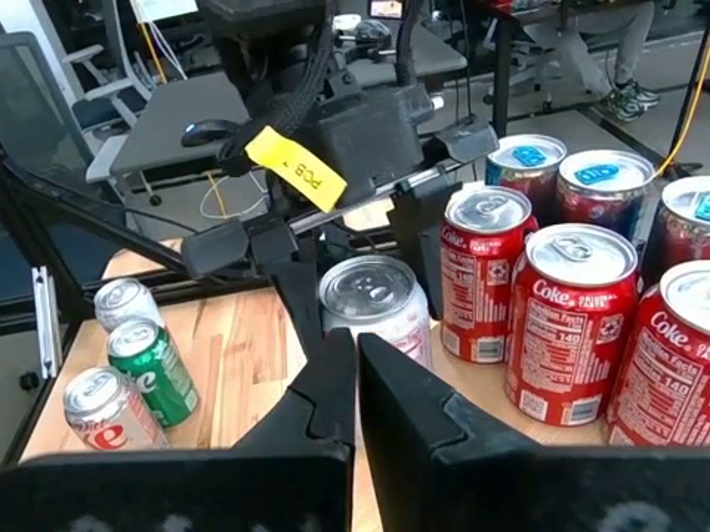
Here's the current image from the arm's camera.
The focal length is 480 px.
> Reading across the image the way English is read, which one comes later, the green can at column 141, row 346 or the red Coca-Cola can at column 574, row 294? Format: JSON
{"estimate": "the red Coca-Cola can"}
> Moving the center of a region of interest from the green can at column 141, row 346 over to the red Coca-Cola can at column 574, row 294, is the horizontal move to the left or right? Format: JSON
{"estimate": "right"}
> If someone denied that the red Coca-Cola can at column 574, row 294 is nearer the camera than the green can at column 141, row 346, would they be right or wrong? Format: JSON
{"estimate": "wrong"}
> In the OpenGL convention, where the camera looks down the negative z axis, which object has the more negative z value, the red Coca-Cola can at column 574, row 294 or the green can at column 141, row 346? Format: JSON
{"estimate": "the green can"}
